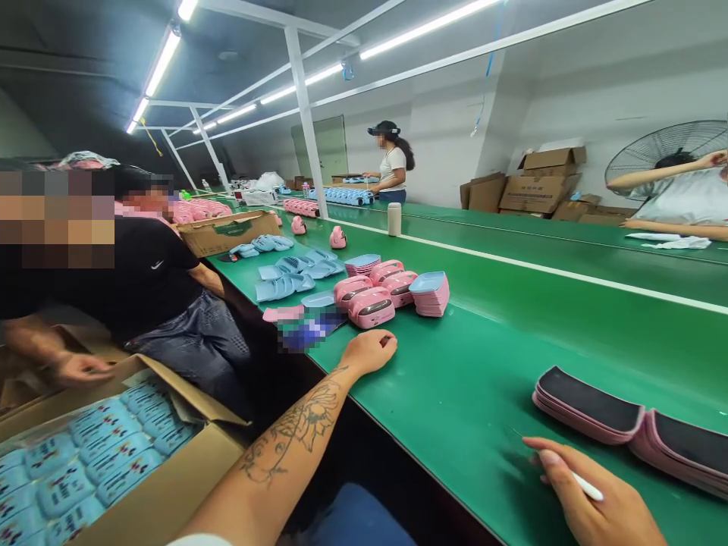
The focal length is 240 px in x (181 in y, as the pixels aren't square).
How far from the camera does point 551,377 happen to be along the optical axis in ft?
1.297

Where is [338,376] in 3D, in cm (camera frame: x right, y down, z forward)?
(-4.5, 23.9, 41.3)

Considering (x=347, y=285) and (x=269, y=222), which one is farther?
(x=269, y=222)

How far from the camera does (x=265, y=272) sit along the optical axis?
825mm

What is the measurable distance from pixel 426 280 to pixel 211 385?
800 millimetres

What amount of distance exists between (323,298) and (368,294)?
0.567 feet

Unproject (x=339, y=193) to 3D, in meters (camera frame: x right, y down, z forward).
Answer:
(-0.204, -0.852, 1.937)

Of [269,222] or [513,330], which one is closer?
[513,330]

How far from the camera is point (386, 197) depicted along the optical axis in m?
2.115

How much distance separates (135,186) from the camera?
109.3 cm

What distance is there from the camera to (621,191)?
119.9cm

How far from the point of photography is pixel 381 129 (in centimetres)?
178.7

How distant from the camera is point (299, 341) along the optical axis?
54.2cm

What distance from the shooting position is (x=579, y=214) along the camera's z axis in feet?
8.421

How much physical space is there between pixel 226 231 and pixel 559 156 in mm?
2871

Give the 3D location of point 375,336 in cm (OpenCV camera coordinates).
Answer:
(2.2, 16.8, 47.7)

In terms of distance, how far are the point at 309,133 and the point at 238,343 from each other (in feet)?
4.500

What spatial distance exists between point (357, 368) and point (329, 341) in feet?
0.458

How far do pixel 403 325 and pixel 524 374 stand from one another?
25.7cm

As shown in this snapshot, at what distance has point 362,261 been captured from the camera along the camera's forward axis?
2.354 ft
